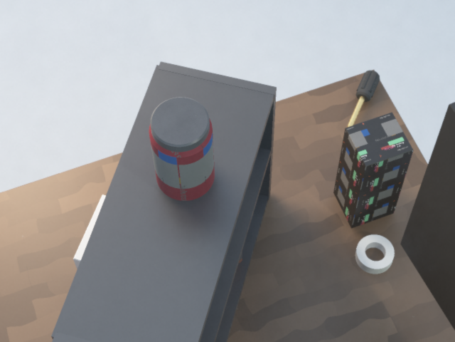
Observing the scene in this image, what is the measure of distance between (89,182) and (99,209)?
8.9 cm

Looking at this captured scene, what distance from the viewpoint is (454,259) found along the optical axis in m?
1.167

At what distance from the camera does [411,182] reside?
1.504 m

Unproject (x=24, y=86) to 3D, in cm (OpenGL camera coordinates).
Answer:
(-54.3, 22.5, -247.0)

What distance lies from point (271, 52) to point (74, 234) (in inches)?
46.82

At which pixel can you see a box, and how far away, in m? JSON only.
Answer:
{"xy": [372, 169], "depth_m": 1.308}

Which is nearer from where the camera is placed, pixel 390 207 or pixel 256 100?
pixel 256 100

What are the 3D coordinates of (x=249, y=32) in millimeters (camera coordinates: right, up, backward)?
(60, 382, -2550)

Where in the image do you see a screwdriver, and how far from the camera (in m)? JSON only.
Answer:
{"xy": [365, 92], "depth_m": 1.560}

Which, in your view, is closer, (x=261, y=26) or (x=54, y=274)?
(x=54, y=274)

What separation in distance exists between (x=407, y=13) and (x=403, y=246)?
1.392 metres

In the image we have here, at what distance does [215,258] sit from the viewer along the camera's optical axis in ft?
3.655

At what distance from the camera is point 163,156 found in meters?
1.064

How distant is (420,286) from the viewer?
1.413 m

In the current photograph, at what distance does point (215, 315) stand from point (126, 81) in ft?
4.399

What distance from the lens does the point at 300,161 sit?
5.007 feet

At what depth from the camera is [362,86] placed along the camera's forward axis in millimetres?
1565

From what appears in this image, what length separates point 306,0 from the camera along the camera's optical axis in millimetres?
2604

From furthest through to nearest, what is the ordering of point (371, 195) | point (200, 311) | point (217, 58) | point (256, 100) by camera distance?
point (217, 58), point (371, 195), point (256, 100), point (200, 311)
